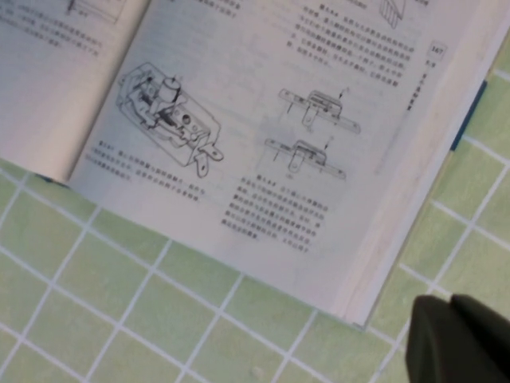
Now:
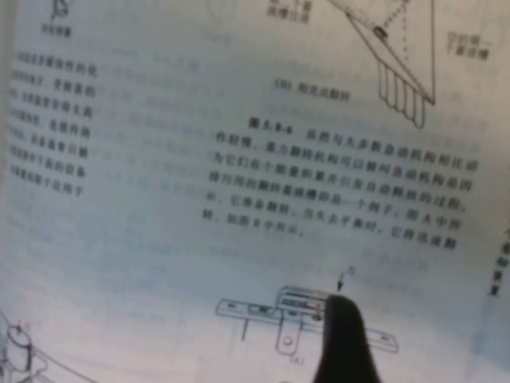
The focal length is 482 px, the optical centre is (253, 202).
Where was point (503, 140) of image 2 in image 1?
[426, 41]
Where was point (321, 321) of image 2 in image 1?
[327, 112]
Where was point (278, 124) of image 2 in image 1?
[332, 10]
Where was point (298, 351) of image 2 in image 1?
[312, 125]
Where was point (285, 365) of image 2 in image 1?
[305, 131]
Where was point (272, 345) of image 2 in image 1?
[300, 120]
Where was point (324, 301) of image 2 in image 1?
[331, 102]
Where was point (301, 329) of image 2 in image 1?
[316, 115]
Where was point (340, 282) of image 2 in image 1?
[341, 94]
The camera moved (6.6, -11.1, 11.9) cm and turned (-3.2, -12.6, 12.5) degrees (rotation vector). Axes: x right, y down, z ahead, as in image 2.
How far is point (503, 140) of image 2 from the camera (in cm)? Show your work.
Match in image 1: (426, 41)
Lens distortion: small
With the camera's turn undone = (426, 41) rotated by (3.2, 12.6, -12.5) degrees = (514, -59)
Shift in y = -59 - 140 = -199 px
Pixels from centre = -59 - 202 = -261 px
Depth = (focal length · move down - pixels from centre · move ahead) / shift = (482 · (-11.1) - (-261) · 11.9) / (-199) = (-5350.2 - (-3105.9)) / (-199) = -2244.3 / (-199) = 11.3 cm
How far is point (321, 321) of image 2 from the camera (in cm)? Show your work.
Match in image 1: (327, 112)
Lens distortion: small
With the camera's turn undone = (327, 112) rotated by (3.2, 12.6, -12.5) degrees = (416, 51)
Shift in y = 51 - 321 = -270 px
Pixels from centre = 51 - 202 = -151 px
Depth = (focal length · move down - pixels from centre · move ahead) / shift = (482 · (-11.1) - (-151) · 11.9) / (-270) = (-5350.2 - (-1796.9)) / (-270) = -3553.3 / (-270) = 13.2 cm
